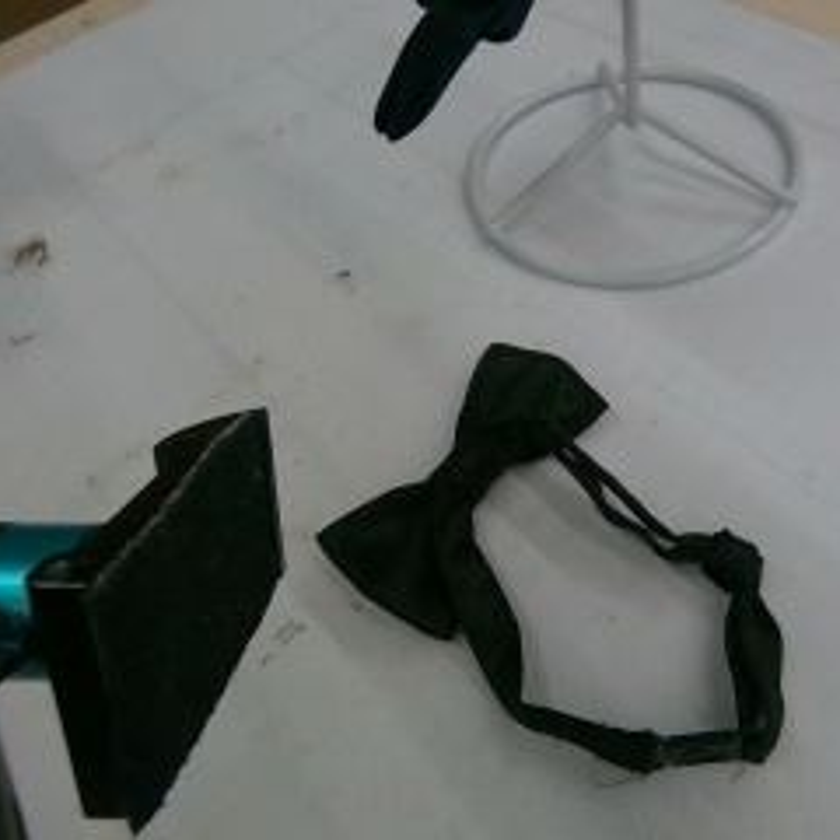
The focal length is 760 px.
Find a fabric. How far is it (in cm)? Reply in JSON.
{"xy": [404, 551], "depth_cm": 21.8}
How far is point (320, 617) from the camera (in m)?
0.224
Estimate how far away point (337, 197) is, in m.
0.335
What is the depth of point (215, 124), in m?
0.385
